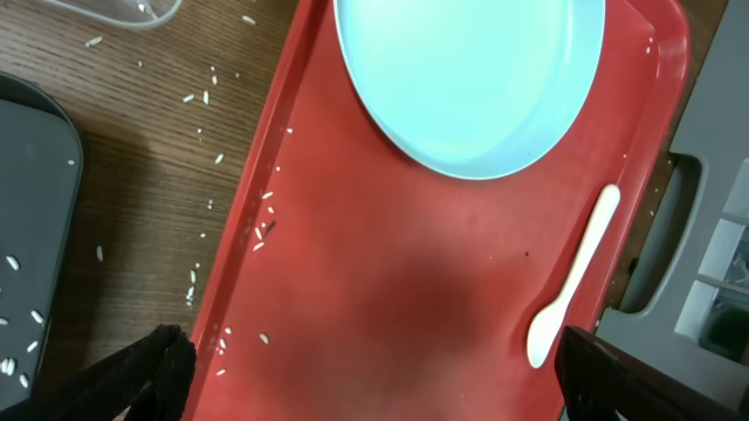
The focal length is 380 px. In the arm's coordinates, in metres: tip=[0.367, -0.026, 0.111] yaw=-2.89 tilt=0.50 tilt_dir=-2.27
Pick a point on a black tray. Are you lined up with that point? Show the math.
Black tray: pixel (34, 234)
Where the gripper would land: (281, 238)
Offset right in the picture ≈ -0.103 m
Offset up in the picture ≈ 0.011 m
Picture right, in the arm's axes = (cos(yaw), sin(yaw)) = (cos(-2.89), sin(-2.89)) = (-0.969, -0.249)
Picture up, in the arm's axes = (-sin(yaw), cos(yaw)) = (0.249, -0.969)
Move = offset right × picture right + offset up × picture up = -0.103 × (-0.969, -0.249) + 0.011 × (0.249, -0.969) = (0.103, 0.015) m
Target = tip + move = (0.367, -0.026) + (0.103, 0.015) = (0.470, -0.011) m
Length of the move = √(0.103² + 0.015²) = 0.104 m
Lined up (within 0.02 m)? 0.104 ≥ 0.02, so no
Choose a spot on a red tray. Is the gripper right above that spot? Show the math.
Red tray: pixel (386, 269)
Where the gripper would land: (281, 238)
Offset right in the picture ≈ 0.063 m
Offset up in the picture ≈ -0.025 m
Picture right, in the arm's axes = (cos(yaw), sin(yaw)) = (cos(-2.89), sin(-2.89)) = (-0.969, -0.249)
Picture up, in the arm's axes = (-sin(yaw), cos(yaw)) = (0.249, -0.969)
Move = offset right × picture right + offset up × picture up = 0.063 × (-0.969, -0.249) + (-0.025) × (0.249, -0.969) = (-0.067, 0.009) m
Target = tip + move = (0.367, -0.026) + (-0.067, 0.009) = (0.300, -0.017) m
Length of the move = √((-0.067)² + 0.009²) = 0.068 m
Lined up (within 0.02 m)? 0.068 ≥ 0.02, so no
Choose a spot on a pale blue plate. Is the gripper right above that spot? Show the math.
Pale blue plate: pixel (469, 81)
Where the gripper would land: (281, 238)
Offset right in the picture ≈ 0.114 m
Offset up in the picture ≈ 0.089 m
Picture right, in the arm's axes = (cos(yaw), sin(yaw)) = (cos(-2.89), sin(-2.89)) = (-0.969, -0.249)
Picture up, in the arm's axes = (-sin(yaw), cos(yaw)) = (0.249, -0.969)
Move = offset right × picture right + offset up × picture up = 0.114 × (-0.969, -0.249) + 0.089 × (0.249, -0.969) = (-0.088, -0.115) m
Target = tip + move = (0.367, -0.026) + (-0.088, -0.115) = (0.279, -0.141) m
Length of the move = √((-0.088)² + (-0.115)²) = 0.145 m
Lined up (within 0.02 m)? 0.145 ≥ 0.02, so no
